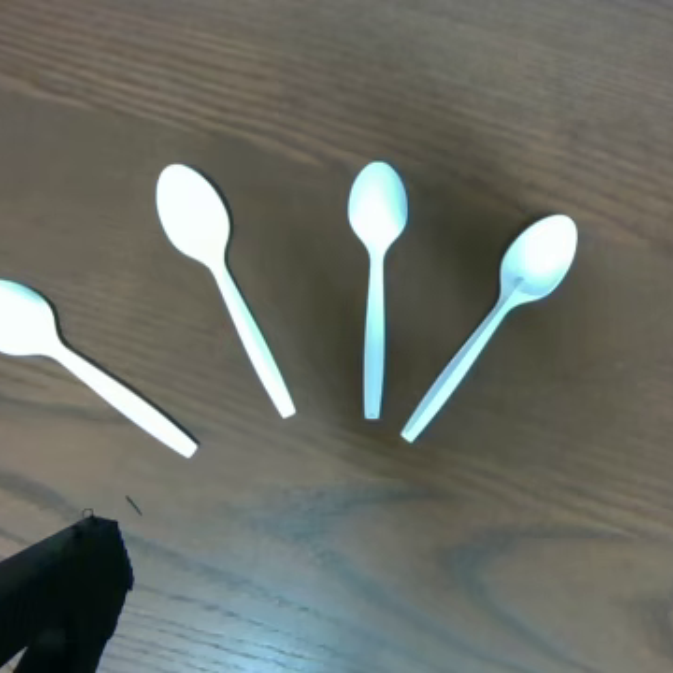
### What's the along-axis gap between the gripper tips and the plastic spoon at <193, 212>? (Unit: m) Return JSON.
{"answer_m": 0.290}

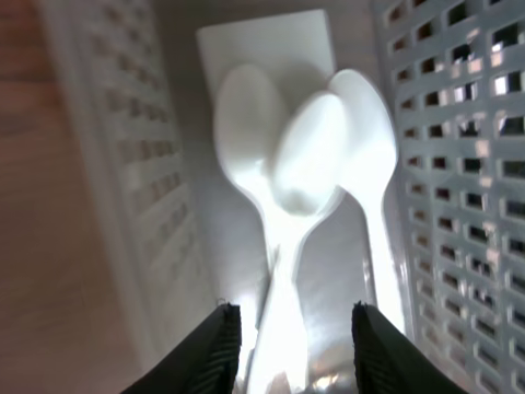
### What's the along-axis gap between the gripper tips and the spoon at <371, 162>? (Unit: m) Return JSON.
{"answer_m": 0.100}

